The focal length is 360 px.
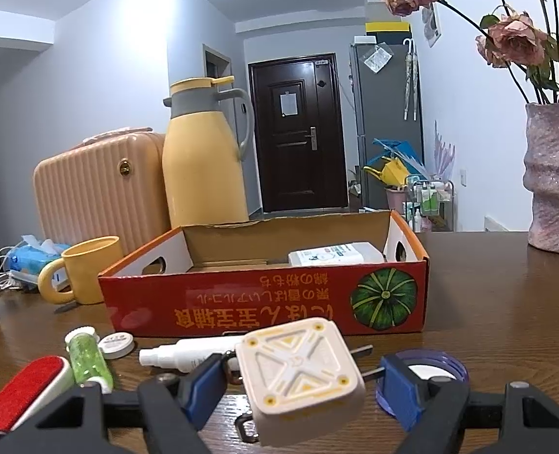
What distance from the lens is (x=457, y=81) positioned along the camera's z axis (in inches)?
65.81

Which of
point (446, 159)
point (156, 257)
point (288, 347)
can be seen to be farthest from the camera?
point (446, 159)

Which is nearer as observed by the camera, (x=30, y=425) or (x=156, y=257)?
(x=30, y=425)

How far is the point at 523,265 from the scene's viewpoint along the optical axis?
434mm

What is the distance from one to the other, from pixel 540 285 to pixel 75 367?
52.3 centimetres

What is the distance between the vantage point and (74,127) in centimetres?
299.4

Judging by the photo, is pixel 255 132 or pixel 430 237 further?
pixel 255 132

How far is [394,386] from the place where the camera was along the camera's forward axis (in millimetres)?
106

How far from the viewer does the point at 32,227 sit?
3.366 m

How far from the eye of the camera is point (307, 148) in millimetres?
4799

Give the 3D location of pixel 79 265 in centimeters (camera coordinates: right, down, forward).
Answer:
(-28.7, 4.6, 46.0)

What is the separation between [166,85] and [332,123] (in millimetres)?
2502

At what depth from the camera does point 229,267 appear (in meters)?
0.563

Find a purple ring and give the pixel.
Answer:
[424,362]

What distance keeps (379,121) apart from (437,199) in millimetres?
1286

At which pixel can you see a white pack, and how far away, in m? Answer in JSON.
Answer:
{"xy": [337, 254], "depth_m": 0.338}

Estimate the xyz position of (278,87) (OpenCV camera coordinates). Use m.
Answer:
(-0.035, -1.913, 4.726)

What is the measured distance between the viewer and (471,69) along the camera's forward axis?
1.437 m

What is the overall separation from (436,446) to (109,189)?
2.179ft
